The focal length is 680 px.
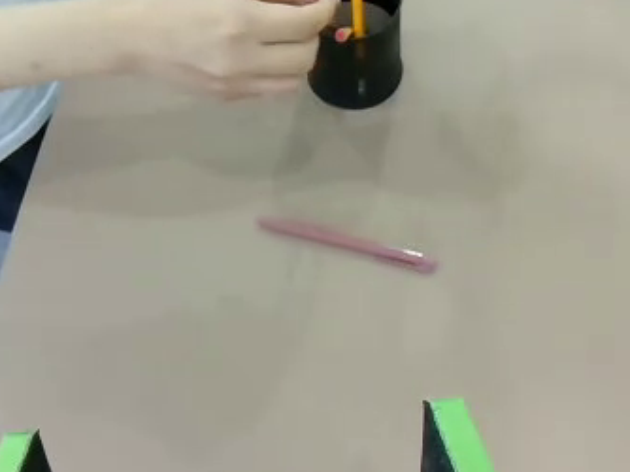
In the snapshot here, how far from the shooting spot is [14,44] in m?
0.404

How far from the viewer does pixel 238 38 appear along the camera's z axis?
0.395 m

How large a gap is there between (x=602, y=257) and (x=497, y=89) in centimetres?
16.7

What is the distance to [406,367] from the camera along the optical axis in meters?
0.492

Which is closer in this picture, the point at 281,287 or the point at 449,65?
the point at 281,287

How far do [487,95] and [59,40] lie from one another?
34.7 cm

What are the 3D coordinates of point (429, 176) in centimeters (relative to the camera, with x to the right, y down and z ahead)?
(9.2, -4.7, 54.3)

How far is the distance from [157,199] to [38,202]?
4.45 inches

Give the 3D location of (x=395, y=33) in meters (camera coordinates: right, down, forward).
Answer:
(0.064, -0.154, 0.507)

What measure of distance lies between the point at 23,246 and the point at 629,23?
58.6 centimetres

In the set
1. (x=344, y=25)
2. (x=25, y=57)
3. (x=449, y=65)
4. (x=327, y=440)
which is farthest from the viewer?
(x=449, y=65)

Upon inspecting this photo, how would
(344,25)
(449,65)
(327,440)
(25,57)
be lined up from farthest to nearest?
(449,65)
(344,25)
(327,440)
(25,57)

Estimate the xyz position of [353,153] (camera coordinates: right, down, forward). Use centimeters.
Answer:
(3.2, -6.7, 55.7)

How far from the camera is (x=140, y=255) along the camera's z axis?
54.4cm

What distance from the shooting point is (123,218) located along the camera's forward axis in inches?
21.94

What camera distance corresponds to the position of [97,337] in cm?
52.4

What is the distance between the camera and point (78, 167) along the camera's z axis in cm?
57.9

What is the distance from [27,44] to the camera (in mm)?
405

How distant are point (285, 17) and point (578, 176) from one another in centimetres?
27.7

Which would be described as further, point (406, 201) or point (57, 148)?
point (57, 148)

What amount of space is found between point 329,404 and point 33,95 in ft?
1.516

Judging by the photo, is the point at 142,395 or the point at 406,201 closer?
the point at 142,395

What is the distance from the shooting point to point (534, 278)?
505mm
